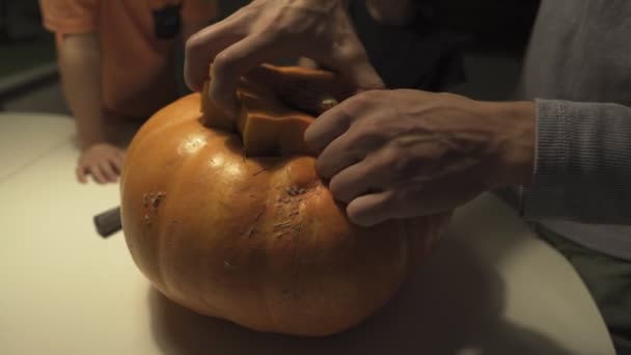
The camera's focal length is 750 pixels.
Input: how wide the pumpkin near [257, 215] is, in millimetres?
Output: Edge to edge, the pumpkin near [257, 215] spans 267 millimetres.
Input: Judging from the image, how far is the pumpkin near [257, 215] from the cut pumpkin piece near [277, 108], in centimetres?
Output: The real-world distance between the pumpkin near [257, 215] and the cut pumpkin piece near [277, 108] is approximately 10.6 centimetres.
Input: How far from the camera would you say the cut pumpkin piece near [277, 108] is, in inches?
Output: Looking through the camera, the cut pumpkin piece near [277, 108] is about 27.5 inches away.
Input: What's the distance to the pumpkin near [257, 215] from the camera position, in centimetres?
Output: From the lens, the pumpkin near [257, 215] is about 65.6 centimetres away.
